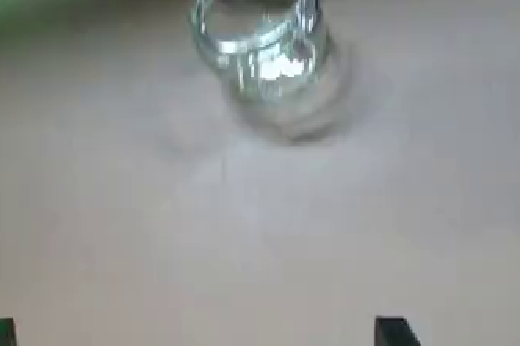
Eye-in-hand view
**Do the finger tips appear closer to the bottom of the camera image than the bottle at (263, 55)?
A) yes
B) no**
A

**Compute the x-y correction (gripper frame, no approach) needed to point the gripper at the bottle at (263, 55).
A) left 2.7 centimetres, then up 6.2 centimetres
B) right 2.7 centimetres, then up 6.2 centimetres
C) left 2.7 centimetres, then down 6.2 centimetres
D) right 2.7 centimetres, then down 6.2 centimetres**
B

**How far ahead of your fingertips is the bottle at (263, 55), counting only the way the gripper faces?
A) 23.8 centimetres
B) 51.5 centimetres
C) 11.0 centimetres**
A

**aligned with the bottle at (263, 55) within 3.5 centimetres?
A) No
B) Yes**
A

